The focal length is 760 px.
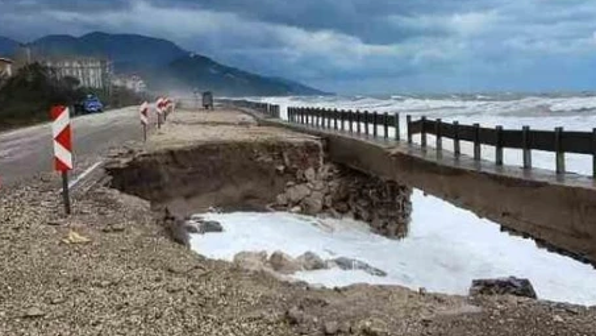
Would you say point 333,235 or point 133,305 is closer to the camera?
point 133,305

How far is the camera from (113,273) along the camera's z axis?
6709 mm

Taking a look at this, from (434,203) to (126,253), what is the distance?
572 inches

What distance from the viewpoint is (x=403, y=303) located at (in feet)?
20.0

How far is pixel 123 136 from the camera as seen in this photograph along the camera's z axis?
26693mm

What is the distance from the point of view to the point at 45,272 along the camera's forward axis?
6629 mm

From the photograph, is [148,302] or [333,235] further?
[333,235]

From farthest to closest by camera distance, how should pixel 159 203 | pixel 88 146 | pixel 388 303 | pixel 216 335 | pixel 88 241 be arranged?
pixel 88 146
pixel 159 203
pixel 88 241
pixel 388 303
pixel 216 335

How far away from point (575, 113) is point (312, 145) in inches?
1041

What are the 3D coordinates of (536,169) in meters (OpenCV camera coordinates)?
(3.87, 0.01, 12.41)

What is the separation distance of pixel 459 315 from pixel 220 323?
1.75 meters

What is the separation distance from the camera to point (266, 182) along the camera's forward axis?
2017 cm

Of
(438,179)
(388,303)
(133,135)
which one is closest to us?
(388,303)

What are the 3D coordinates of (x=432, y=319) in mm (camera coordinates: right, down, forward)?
(956, 1072, 5500)

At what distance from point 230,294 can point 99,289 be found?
1.04 meters

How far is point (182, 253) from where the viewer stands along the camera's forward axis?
26.7ft

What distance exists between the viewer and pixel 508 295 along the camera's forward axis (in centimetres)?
707

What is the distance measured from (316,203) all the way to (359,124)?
479 cm

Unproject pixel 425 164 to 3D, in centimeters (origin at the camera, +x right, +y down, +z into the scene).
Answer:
(253, -9, 1510)

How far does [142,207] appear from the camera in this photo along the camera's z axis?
38.8ft

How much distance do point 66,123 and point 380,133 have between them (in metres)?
13.3

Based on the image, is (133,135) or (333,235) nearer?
(333,235)

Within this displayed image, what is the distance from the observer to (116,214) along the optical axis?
10389mm
